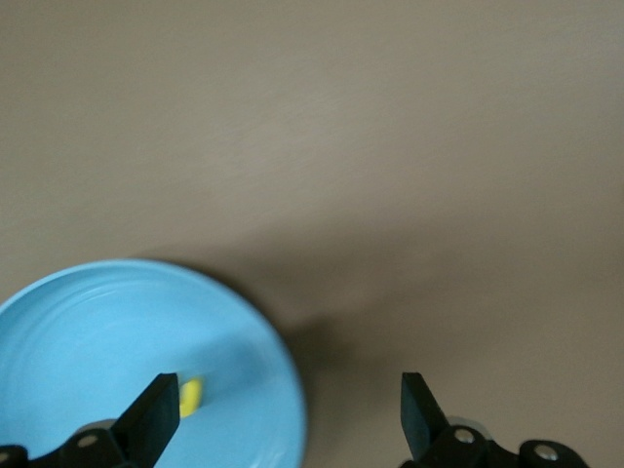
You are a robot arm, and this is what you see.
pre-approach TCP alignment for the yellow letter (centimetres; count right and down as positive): -6.5, 4.0
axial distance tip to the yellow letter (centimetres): 6.0
